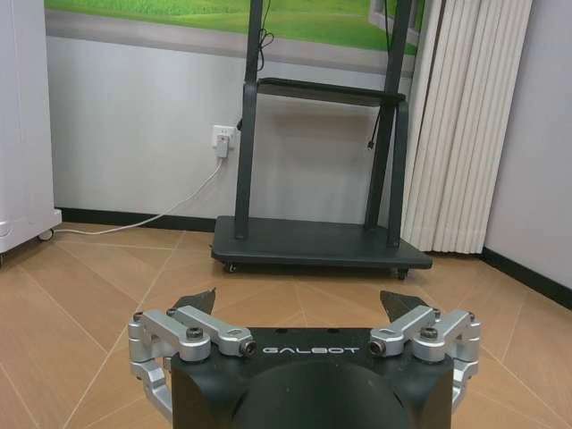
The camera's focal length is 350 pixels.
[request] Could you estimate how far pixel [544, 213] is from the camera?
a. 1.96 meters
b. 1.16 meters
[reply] b. 1.16 meters
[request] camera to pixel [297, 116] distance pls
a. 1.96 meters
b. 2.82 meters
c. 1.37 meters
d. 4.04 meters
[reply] c. 1.37 meters
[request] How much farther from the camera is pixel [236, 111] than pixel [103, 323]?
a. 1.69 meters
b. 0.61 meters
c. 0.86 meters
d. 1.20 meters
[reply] b. 0.61 meters
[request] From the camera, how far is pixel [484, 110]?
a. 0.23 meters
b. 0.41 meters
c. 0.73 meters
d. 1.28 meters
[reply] d. 1.28 meters
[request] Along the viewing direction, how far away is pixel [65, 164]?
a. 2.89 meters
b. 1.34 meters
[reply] b. 1.34 meters
